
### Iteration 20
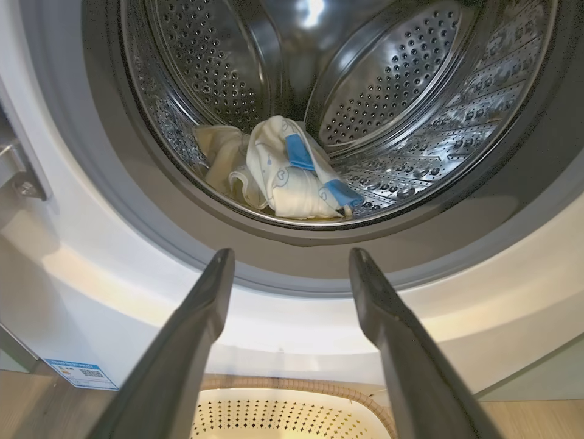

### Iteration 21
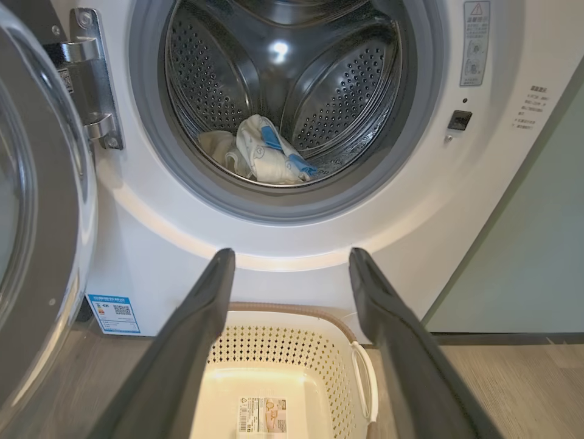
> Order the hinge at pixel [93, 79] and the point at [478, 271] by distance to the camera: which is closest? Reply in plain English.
The hinge at pixel [93, 79], it seems.
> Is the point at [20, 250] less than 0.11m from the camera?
no
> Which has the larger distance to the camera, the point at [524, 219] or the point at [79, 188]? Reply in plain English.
It's the point at [524, 219].
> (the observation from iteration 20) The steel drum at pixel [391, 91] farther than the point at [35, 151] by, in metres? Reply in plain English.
The steel drum at pixel [391, 91] is farther by 0.316m.
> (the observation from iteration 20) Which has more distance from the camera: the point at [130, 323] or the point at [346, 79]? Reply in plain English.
I think the point at [346, 79].
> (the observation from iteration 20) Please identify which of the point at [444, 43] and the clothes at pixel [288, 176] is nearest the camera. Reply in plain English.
The clothes at pixel [288, 176] is nearer.
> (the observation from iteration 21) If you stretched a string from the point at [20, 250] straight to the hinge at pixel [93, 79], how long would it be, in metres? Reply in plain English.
About 0.171m, straight-line.
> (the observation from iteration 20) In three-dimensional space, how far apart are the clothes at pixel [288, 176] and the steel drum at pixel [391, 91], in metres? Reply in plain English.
roughly 0.291m
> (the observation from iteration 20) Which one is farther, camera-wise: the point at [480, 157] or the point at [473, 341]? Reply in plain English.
the point at [473, 341]
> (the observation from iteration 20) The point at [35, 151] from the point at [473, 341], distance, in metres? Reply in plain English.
Approximately 0.397m.
